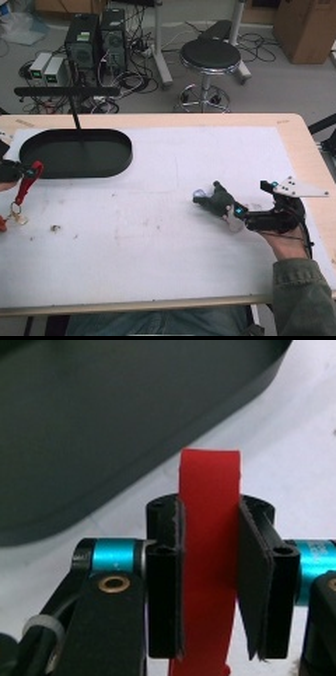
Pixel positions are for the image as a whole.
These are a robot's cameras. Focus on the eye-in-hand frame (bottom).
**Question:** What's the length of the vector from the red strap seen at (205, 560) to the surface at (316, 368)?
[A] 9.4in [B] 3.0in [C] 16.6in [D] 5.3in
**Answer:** A

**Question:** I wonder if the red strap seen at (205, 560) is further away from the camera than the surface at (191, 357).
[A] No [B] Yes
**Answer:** A

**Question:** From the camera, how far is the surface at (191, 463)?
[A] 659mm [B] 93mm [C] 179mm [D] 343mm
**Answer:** B

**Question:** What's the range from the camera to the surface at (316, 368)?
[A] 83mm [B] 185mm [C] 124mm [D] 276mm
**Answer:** D

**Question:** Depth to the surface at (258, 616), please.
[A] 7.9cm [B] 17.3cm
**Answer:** A

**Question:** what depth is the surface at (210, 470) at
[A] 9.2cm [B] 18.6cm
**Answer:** A

